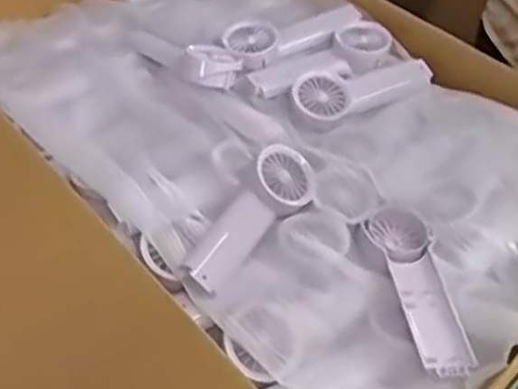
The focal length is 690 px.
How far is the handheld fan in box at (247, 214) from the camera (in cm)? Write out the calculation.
Edge pixels: (304, 157), (188, 274)
Actual span: about 14.5 cm
Span in the image = sqrt((304 - 188)^2 + (274 - 157)^2) = 165 px
Depth = focal length * actual span / span in the image = 690 * 14.5 / 165 = 60.6 cm
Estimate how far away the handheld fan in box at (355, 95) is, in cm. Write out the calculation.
Edge pixels: (290, 102), (430, 85)
Actual span: about 15.1 cm
Span in the image = sqrt((430 - 290)^2 + (102 - 85)^2) = 141 px
Depth = focal length * actual span / span in the image = 690 * 15.1 / 141 = 73.9 cm
